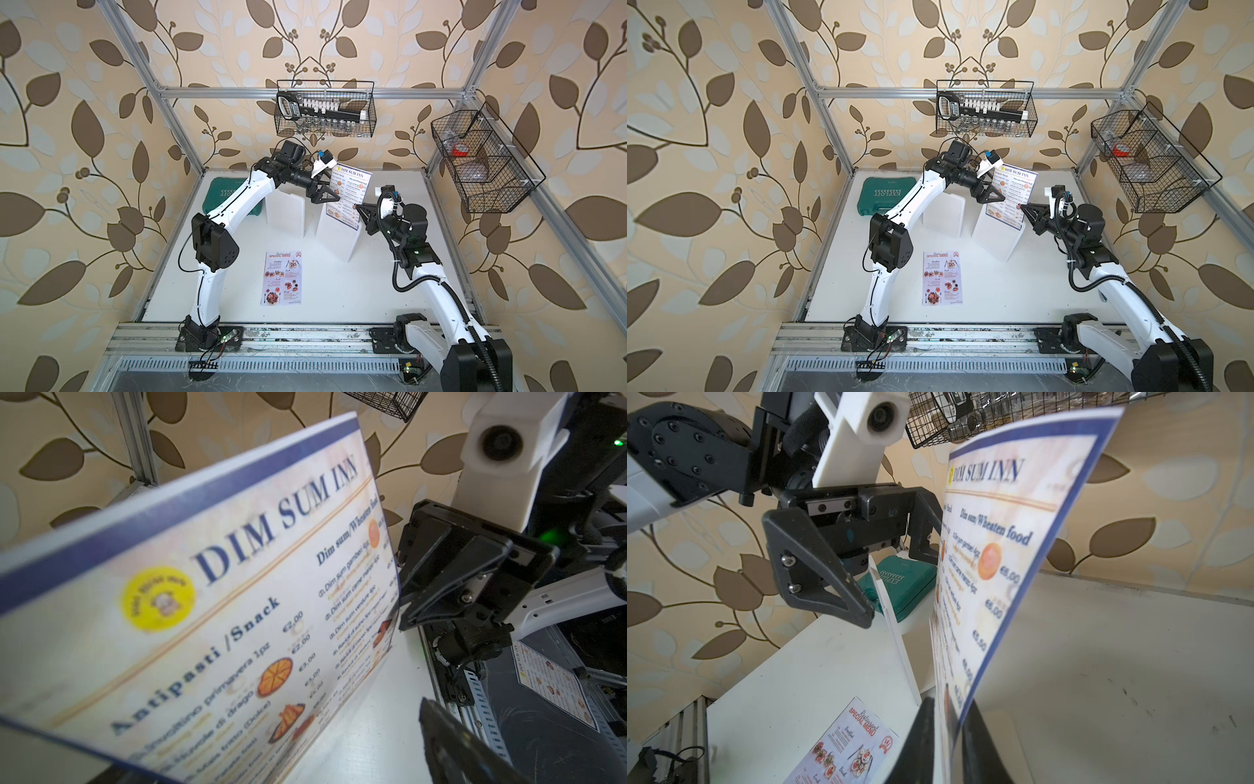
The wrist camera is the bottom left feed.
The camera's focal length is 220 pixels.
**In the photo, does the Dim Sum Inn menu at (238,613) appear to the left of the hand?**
yes

